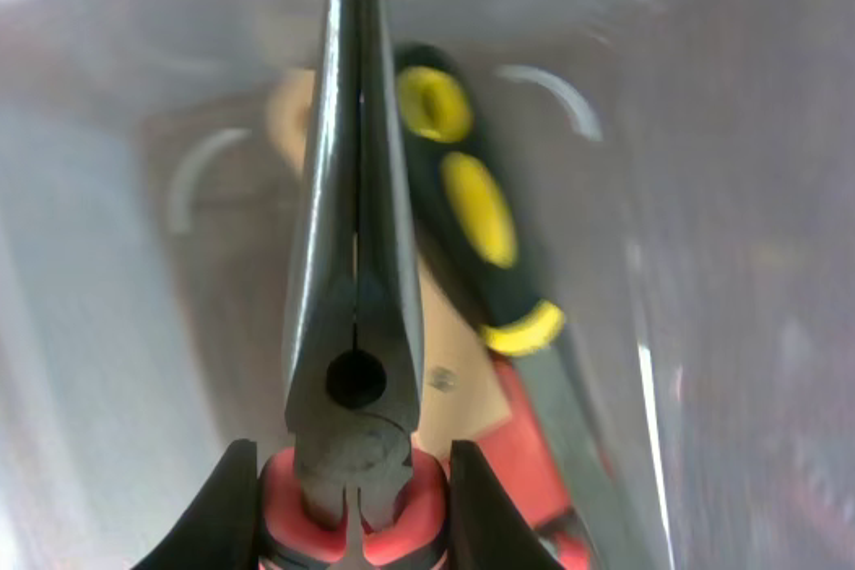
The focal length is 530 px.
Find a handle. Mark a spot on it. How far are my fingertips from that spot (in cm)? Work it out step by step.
Where the fingertips would meet: at (350, 469), depth ≈ 9.5 cm
Handle: at (477, 252), depth ≈ 16.5 cm
Forward = object depth − fingertip depth = 16.5 − 9.5 = 7.0 cm
Right of the fingertips ≈ 3.9 cm
Down from the fingertips ≈ -4.2 cm
Distance = √(forward² + right² + down²) = √(7.0² + 3.9² + (-4.2)²) = 9.0 cm
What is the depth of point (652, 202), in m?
0.195
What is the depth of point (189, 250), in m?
0.177
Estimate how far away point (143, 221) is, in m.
0.174
